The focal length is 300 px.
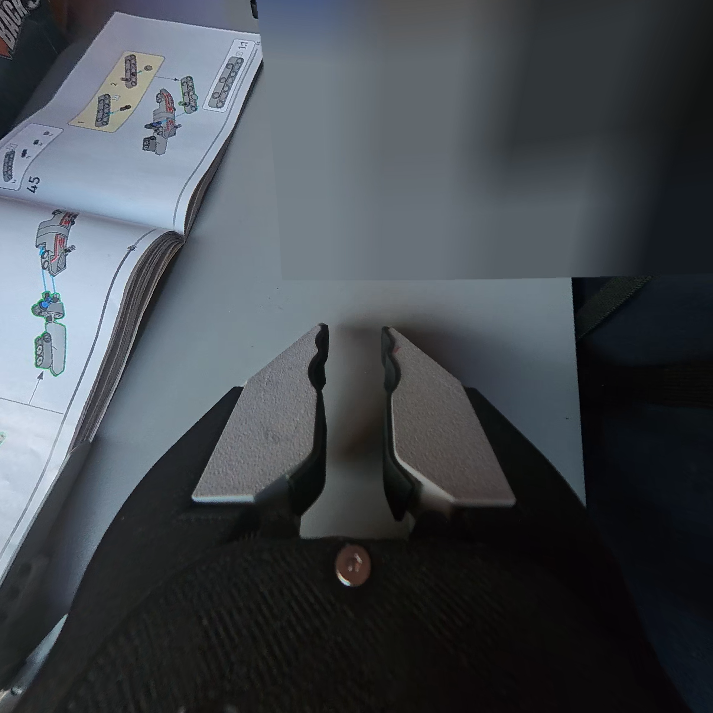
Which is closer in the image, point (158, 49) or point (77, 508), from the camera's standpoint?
point (77, 508)

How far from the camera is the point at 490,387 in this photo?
0.528 ft

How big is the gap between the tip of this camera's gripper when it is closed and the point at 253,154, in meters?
0.15

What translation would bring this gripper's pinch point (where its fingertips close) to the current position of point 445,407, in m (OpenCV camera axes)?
(0.026, 0.030, -0.065)

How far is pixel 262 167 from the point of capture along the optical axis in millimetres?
199

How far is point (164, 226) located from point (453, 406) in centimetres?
19.1

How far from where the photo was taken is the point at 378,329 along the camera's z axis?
0.552 feet

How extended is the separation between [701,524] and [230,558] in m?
0.18

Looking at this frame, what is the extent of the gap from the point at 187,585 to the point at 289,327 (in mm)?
130

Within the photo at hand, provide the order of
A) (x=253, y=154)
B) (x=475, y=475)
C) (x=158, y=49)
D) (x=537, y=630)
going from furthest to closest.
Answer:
(x=158, y=49) → (x=253, y=154) → (x=475, y=475) → (x=537, y=630)

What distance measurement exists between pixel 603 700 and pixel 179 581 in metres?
0.06

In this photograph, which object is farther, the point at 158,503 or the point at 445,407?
the point at 445,407

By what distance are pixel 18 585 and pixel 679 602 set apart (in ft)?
0.87

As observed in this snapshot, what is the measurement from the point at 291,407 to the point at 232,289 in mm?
112

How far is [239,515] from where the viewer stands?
0.200 feet

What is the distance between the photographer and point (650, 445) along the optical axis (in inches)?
5.59

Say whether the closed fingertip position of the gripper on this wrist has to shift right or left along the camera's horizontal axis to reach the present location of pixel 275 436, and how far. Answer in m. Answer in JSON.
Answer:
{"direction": "left", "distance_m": 0.021}

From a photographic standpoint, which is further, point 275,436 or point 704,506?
point 704,506

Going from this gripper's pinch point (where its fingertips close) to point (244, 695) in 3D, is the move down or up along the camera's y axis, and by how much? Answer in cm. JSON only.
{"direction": "down", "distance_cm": 5.8}

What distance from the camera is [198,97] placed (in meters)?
0.21

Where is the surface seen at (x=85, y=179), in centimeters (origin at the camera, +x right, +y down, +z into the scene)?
(-16.2, -10.5, 17.9)

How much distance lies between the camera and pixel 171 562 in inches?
2.11

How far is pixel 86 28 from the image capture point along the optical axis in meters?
0.23

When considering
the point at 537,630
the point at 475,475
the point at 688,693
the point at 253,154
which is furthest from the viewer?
the point at 253,154

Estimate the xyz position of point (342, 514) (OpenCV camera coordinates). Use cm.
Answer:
(-0.7, 7.3, 13.8)

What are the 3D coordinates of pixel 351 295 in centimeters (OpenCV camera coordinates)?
(-0.3, -3.6, 17.4)

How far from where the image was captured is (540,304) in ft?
0.58
